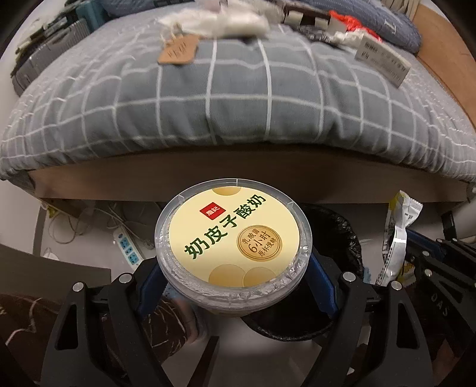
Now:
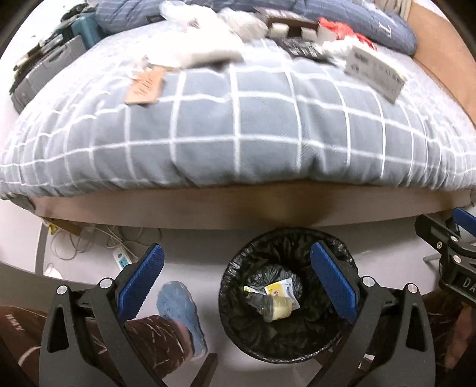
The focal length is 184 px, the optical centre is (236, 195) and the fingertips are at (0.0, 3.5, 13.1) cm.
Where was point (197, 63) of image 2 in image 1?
[228, 35]
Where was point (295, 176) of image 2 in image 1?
[316, 138]
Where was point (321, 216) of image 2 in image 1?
[327, 193]
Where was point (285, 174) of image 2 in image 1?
[308, 134]
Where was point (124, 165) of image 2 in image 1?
[152, 120]
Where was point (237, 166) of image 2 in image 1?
[268, 123]
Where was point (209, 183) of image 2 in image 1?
[238, 139]
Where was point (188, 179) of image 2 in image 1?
[218, 135]
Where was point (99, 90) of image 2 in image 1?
[122, 56]
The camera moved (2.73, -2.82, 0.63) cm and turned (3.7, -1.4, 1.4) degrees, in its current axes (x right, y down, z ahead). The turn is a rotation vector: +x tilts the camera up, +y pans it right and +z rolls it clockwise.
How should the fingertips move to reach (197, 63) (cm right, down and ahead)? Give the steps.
Match in image 1: (228, 35)
Lens distortion: too large to triangulate
Depth ≈ 13.5 cm
Right of the camera ≈ -3.6 cm
Down from the camera ≈ -12.3 cm
From the fingertips = (right, down, depth) - fingertips = (-3.6, -12.3, 13.5) - (0.0, 3.5, 13.1) = (-3.6, -15.8, 0.4) cm
Between the fingers? no
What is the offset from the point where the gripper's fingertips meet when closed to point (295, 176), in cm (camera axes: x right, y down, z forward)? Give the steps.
Match in image 1: (316, 138)
Lens distortion: too large to triangulate
Depth ≈ 14.8 cm
Right of the camera ≈ 4.9 cm
Down from the camera ≈ -1.6 cm
From the fingertips = (right, down, depth) - fingertips = (4.9, -1.6, 14.8) - (0.0, 3.5, 13.1) = (4.9, -5.1, 1.7) cm
Between the fingers? no
